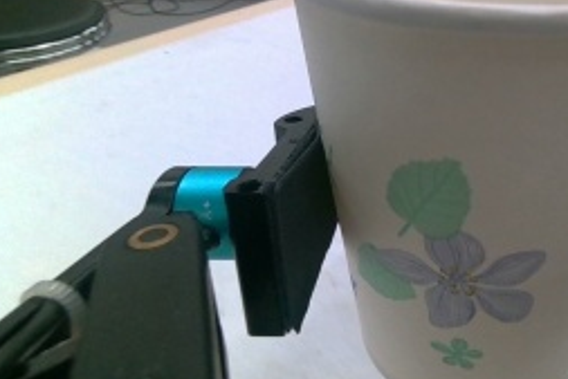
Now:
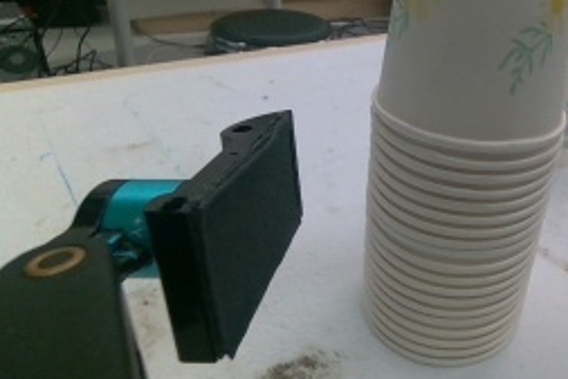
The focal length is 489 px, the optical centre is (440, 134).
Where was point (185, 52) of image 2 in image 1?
out of view
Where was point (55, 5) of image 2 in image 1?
out of view
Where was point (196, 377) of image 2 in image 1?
out of view
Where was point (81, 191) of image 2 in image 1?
out of view
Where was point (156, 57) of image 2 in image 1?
out of view
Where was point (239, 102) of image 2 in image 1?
out of view
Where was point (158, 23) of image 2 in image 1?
out of view
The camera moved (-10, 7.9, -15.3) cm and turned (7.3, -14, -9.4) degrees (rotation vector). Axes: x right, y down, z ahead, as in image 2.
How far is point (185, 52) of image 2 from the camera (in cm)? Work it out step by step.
Match in image 1: out of view, so can't triangulate
Depth by eye ≈ 215.5 cm
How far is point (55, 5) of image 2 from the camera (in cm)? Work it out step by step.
Match in image 1: out of view, so can't triangulate
Depth by eye ≈ 213.0 cm
